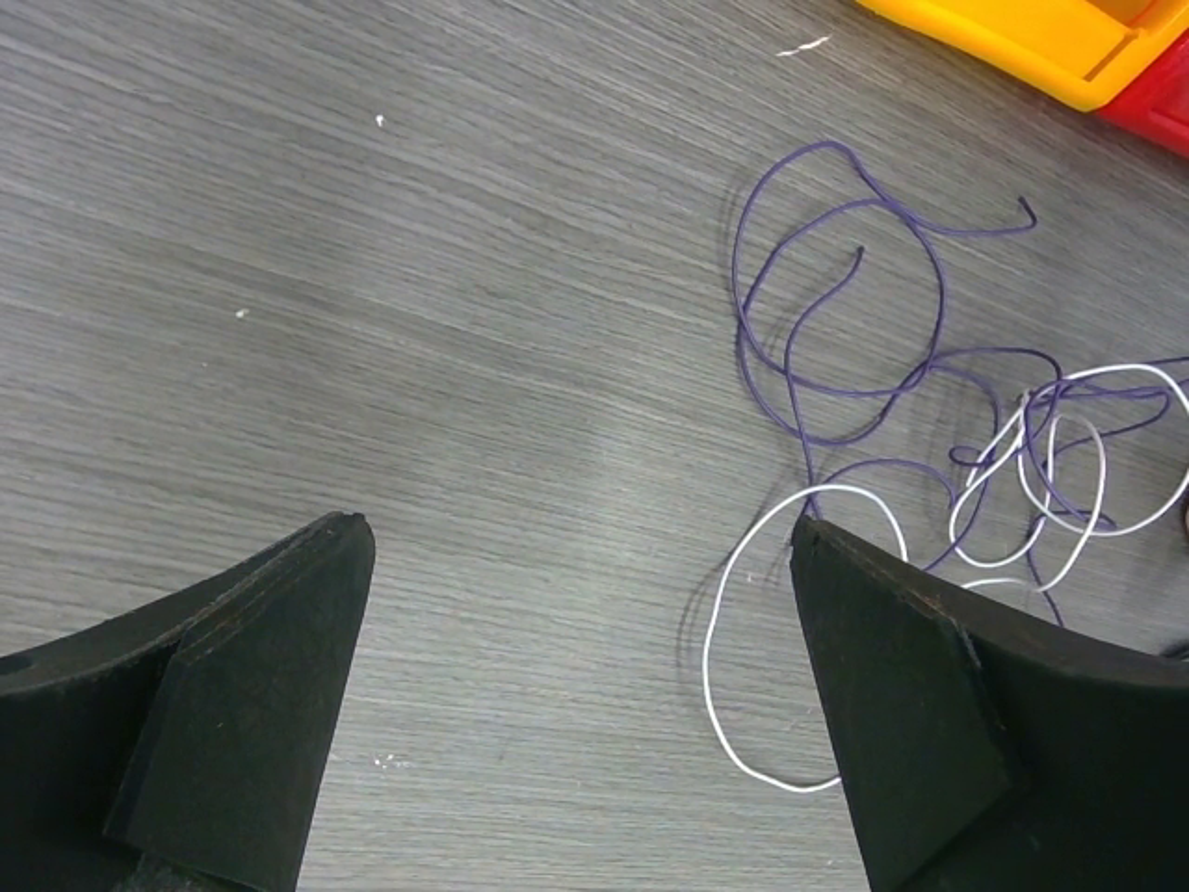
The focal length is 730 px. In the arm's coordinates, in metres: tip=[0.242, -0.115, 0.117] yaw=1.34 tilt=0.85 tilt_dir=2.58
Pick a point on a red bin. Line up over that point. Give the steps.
Red bin: pixel (1149, 106)
Going straight down, the gripper lands at: (475, 480)
Error right in the picture ~ 0.259 m
Error up in the picture ~ 0.142 m
Picture right, in the arm's axes = (cos(yaw), sin(yaw)) = (cos(1.34), sin(1.34)) = (0.229, 0.973)
Picture up, in the arm's axes = (-sin(yaw), cos(yaw)) = (-0.973, 0.229)
Move = error right * picture right + error up * picture up = 0.259 * (0.229, 0.973) + 0.142 * (-0.973, 0.229) = (-0.079, 0.285) m
New position = tip + move = (0.242, -0.115) + (-0.079, 0.285) = (0.163, 0.170) m
Distance to move = sqrt((-0.079)**2 + 0.285**2) = 0.296 m
Lined up already (within 0.02 m)? 0.296 >= 0.02, so no
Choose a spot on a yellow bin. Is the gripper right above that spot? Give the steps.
Yellow bin: pixel (1080, 51)
Going straight down, the gripper lands at: (475, 480)
Error right in the picture ~ 0.215 m
Error up in the picture ~ 0.155 m
Picture right, in the arm's axes = (cos(yaw), sin(yaw)) = (cos(1.34), sin(1.34)) = (0.229, 0.973)
Picture up, in the arm's axes = (-sin(yaw), cos(yaw)) = (-0.973, 0.229)
Move = error right * picture right + error up * picture up = 0.215 * (0.229, 0.973) + 0.155 * (-0.973, 0.229) = (-0.102, 0.245) m
New position = tip + move = (0.242, -0.115) + (-0.102, 0.245) = (0.140, 0.130) m
Distance to move = sqrt((-0.102)**2 + 0.245**2) = 0.265 m
Lined up (within 0.02 m)? 0.265 >= 0.02, so no
